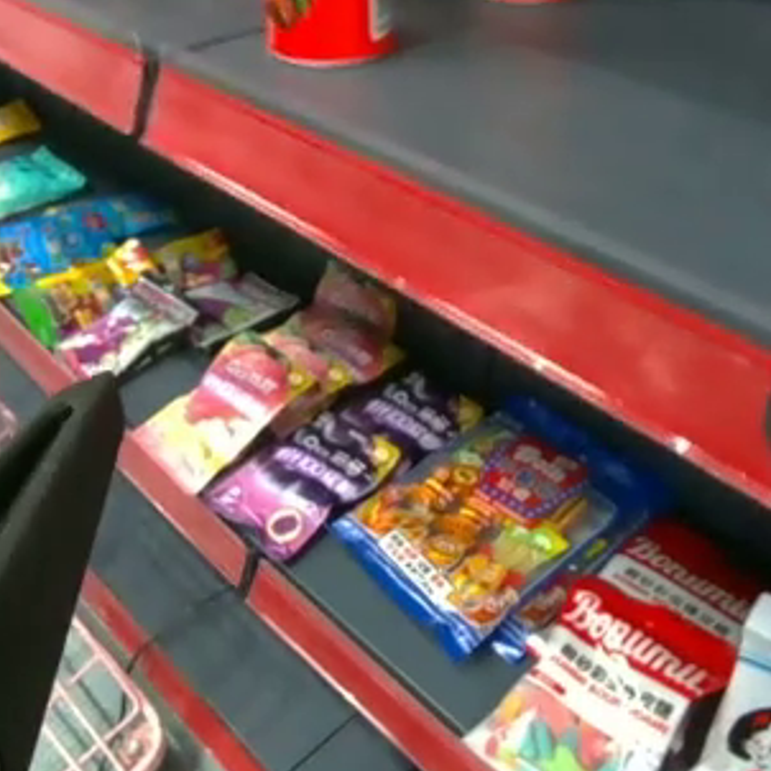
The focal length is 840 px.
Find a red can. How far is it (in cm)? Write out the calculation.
Location: (330, 19)
Opposite edges: (266, 19), (391, 19)
Size in pixels = 391 - 266 = 125 px
True size ≈ 6.1 cm
Depth = focal length · true size / size in pixels = 840 · 6.1 / 125 = 41.0 cm
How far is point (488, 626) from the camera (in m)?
0.631
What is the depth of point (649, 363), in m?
0.279
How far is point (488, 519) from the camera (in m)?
0.695
